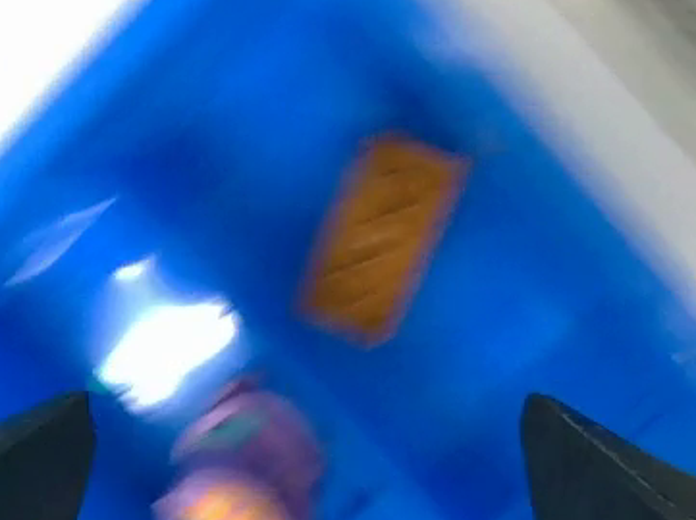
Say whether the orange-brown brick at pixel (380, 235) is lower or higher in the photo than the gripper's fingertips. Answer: Higher.
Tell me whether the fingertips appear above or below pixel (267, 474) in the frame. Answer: Above.
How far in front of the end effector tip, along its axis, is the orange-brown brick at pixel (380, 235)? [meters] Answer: About 0.097 m.
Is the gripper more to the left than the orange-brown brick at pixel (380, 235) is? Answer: Yes.
